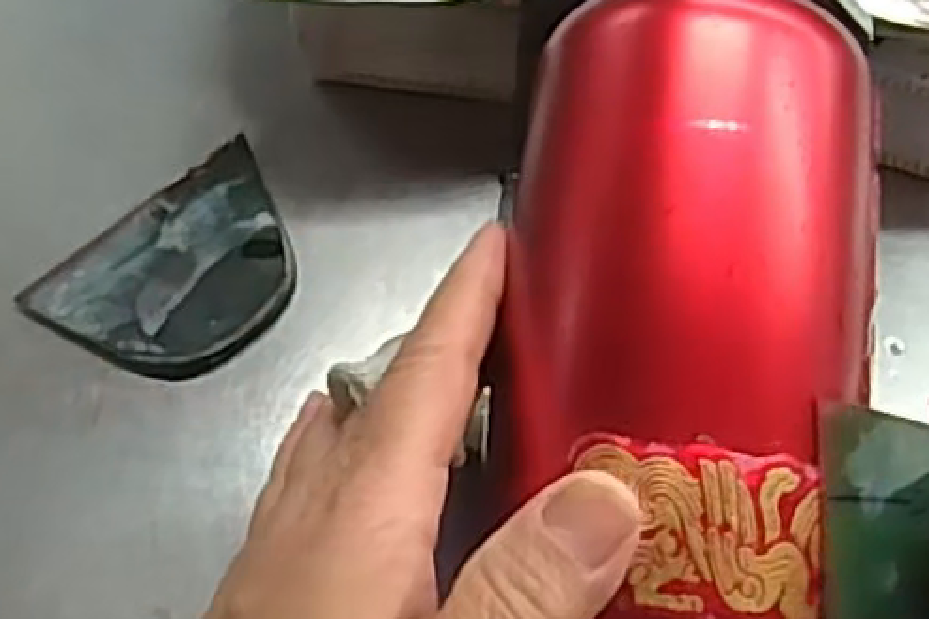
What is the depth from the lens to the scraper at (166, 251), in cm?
37.2
